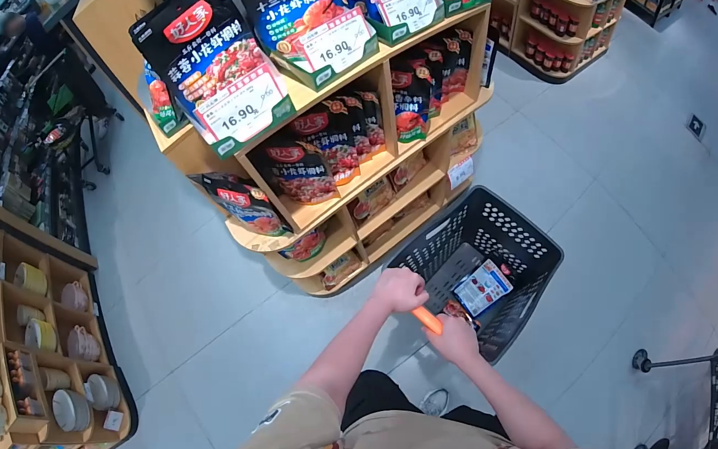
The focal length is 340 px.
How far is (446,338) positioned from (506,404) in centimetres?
17.1

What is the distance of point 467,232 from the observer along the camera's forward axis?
138.5 centimetres

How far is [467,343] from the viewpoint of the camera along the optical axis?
523mm

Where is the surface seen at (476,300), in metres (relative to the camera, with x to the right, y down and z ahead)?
(0.483, 0.313, 1.302)

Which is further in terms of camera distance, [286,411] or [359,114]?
[359,114]

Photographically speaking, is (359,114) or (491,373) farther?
(359,114)

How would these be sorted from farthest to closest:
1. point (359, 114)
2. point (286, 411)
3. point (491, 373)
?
point (359, 114), point (491, 373), point (286, 411)

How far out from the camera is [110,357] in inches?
62.30

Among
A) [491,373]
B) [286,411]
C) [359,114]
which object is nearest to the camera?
[286,411]

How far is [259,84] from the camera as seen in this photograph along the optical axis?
0.525 metres

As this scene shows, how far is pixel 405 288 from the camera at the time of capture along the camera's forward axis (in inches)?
23.04

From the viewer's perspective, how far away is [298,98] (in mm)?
608

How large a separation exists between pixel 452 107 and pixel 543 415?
3.011 feet

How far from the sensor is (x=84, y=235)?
7.160 feet

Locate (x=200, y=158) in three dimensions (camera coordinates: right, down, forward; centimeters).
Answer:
(-36.9, -15.5, 71.2)

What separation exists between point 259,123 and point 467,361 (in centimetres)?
54.0

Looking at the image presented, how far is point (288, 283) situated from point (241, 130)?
1.094 m

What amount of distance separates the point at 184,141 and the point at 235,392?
1214 mm

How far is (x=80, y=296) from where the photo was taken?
164.1 centimetres

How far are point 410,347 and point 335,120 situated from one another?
1057mm

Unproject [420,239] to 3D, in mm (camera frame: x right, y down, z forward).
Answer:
(180, 44, 986)

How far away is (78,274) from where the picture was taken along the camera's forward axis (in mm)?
1718
